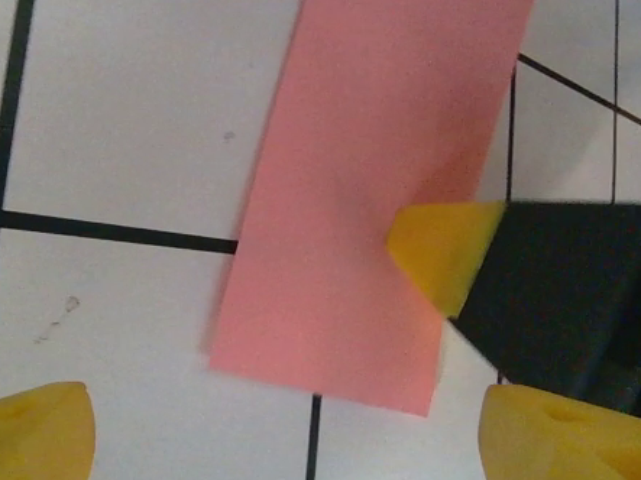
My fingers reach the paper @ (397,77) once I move 4 cm to the right, 2 cm up and 14 cm forward.
